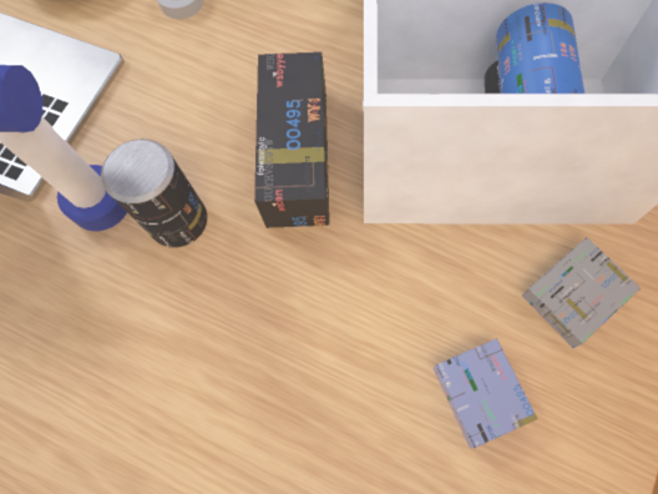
Checking the spot at x=491, y=89 against the box @ x=484, y=393, the one with less depth is the box @ x=484, y=393.
From the viewpoint of this photo, the spot at x=603, y=317 is five hundred twenty-seven millimetres away.
As far as I can tell, the spot at x=310, y=220 is five hundred ninety-six millimetres from the camera.
The segment joining the box @ x=484, y=393 and the spot at x=603, y=317 has a length of one hundred forty-four millimetres.
Along the camera's viewing axis, the spot at x=203, y=273 is six hundred millimetres out.
The picture puts the spot at x=10, y=58 at a depth of seven hundred two millimetres.
The depth of the spot at x=355, y=171 is six hundred thirty-three millimetres.
Measured from the camera, the spot at x=389, y=216 is five hundred eighty-nine millimetres away.
